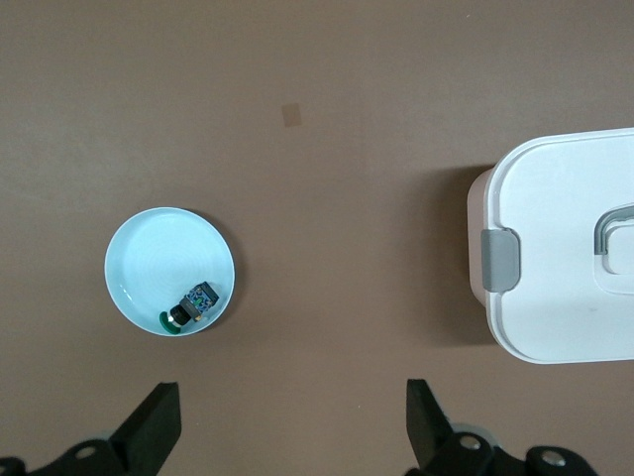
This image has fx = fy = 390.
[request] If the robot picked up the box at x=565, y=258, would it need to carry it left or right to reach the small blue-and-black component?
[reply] left
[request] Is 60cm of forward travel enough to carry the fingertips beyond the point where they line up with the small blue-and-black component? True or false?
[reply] true
